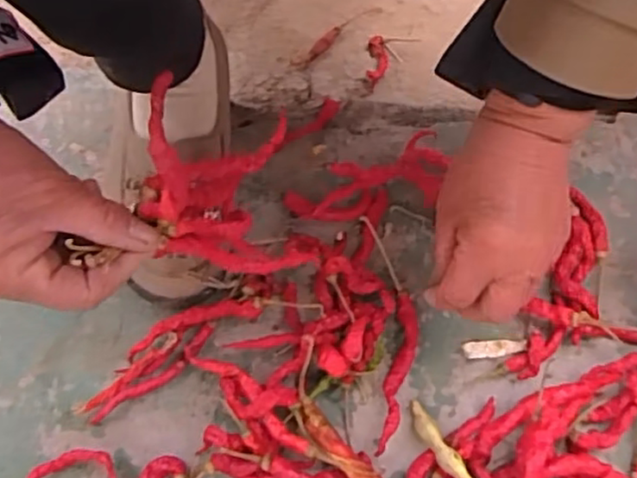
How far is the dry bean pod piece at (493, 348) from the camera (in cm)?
43.6
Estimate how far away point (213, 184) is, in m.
0.306
